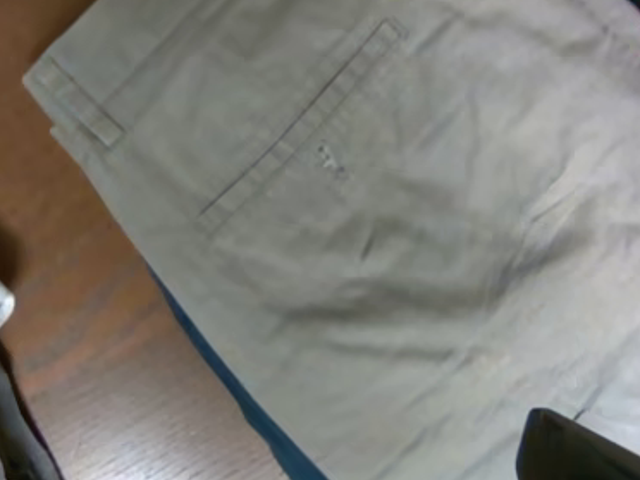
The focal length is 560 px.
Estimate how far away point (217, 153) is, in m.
0.271
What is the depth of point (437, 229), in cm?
28.5
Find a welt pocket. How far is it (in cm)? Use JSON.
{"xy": [387, 33], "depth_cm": 27.2}
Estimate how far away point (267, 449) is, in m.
0.311
